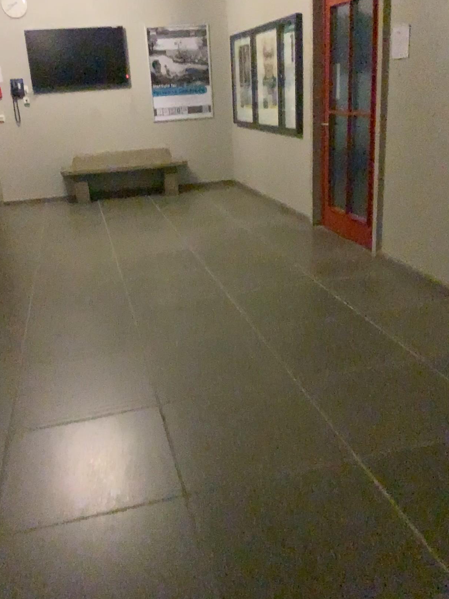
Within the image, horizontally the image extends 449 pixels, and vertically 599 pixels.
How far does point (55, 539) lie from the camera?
2.01 meters

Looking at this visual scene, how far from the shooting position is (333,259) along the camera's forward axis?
4705mm

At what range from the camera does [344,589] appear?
175 cm

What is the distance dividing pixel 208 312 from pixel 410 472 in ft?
6.20

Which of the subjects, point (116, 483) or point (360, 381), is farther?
point (360, 381)

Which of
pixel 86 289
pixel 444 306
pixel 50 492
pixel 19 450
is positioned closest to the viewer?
pixel 50 492

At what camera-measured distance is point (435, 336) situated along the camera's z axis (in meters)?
3.31

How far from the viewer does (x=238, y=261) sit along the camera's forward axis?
4807 mm

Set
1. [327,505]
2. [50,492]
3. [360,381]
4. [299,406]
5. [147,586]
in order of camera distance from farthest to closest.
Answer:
[360,381]
[299,406]
[50,492]
[327,505]
[147,586]

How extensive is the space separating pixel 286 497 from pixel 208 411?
67 cm

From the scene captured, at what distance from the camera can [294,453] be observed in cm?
238

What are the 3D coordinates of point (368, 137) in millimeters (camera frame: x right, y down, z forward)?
(1145, -1286, 4640)

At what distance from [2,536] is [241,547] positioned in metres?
0.82

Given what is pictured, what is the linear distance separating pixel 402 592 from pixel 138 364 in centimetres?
184

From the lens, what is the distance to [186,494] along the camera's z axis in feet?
7.17

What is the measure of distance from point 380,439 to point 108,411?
1.23m

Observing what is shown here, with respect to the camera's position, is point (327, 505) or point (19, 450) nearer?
point (327, 505)

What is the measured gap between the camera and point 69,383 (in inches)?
120

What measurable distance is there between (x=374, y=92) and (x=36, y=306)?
2.99 meters

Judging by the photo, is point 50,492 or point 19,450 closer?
point 50,492

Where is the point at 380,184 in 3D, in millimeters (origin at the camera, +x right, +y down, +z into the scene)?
(1208, -895, 4561)

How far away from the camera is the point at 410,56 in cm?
398

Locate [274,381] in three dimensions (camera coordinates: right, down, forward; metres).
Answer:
(0.25, 0.41, 2.95)
